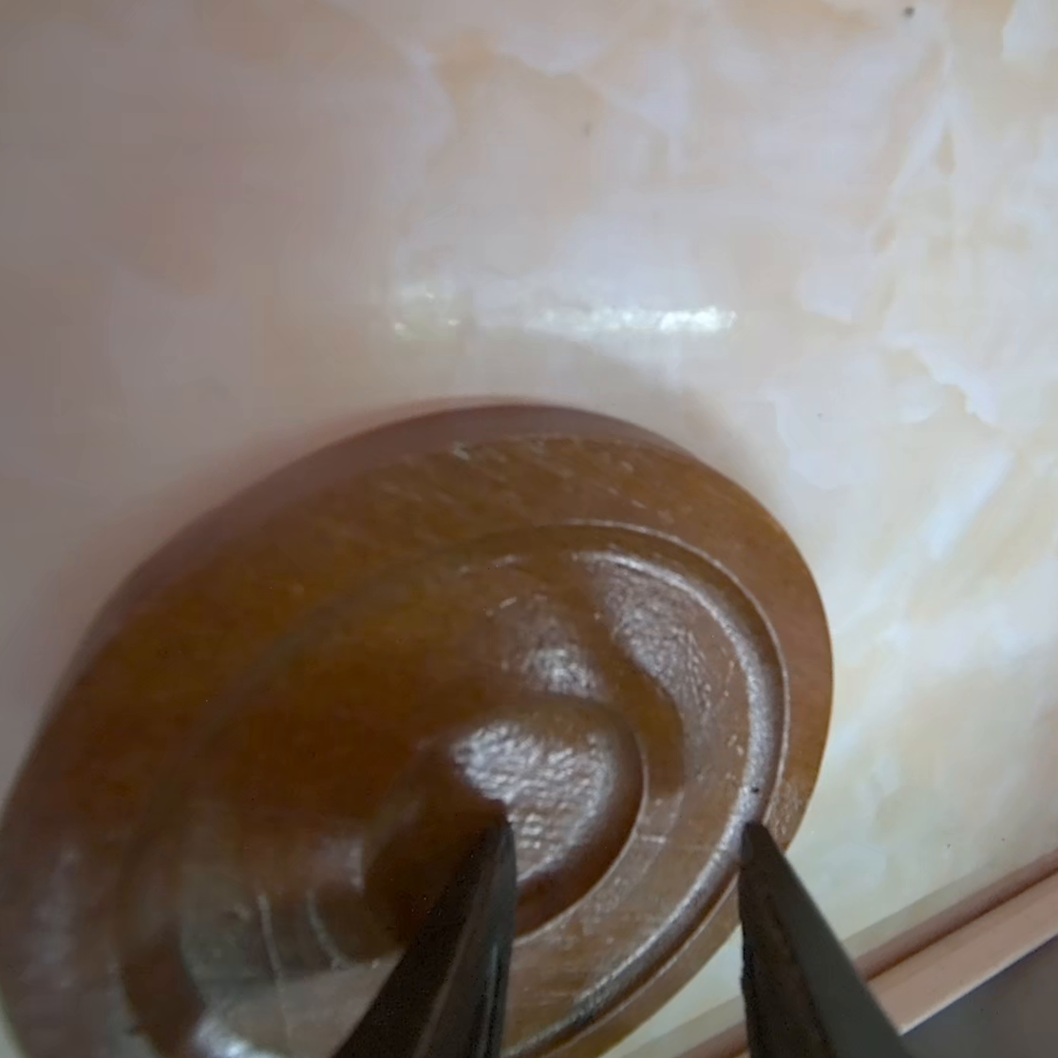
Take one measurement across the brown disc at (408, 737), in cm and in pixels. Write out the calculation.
True size ≈ 10.4 cm
Opposite edges: (36, 742), (824, 733)
Size in the image = √((824 - 36)² + (742 - 733)²) = 788 px
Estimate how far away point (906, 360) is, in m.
0.104
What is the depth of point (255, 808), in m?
0.072
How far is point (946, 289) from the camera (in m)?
0.103
